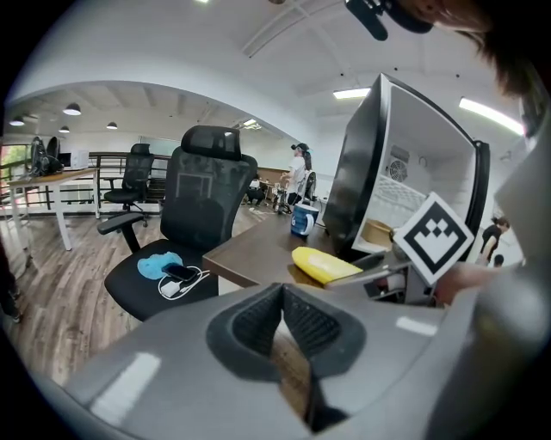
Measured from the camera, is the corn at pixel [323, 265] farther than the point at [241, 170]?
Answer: No
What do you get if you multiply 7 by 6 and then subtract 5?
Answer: You get 37, since 7 times 6 is 42 and 42 minus 5 is 37.
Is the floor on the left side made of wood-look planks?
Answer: Yes, the floor there has a wood-plank look.
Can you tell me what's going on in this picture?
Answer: A gripper with black jaws is held near a brown desk with a yellow object and a small open-fronted cabinet on it, in a bright office with black mesh chairs and people in the background.
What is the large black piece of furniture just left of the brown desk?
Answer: It's a black office chair with a mesh back and a headrest.
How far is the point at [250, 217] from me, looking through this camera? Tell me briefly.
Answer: Close to 307.1 centimeters.
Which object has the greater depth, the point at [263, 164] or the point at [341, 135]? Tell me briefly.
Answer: It would be the point at [263, 164].
